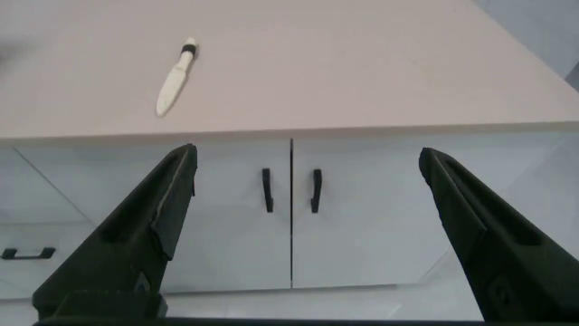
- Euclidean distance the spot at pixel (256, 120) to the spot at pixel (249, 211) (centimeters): 22.2
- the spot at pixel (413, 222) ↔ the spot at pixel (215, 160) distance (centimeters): 43.6
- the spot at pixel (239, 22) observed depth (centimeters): 62.5
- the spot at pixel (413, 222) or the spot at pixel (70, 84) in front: spot at pixel (70, 84)
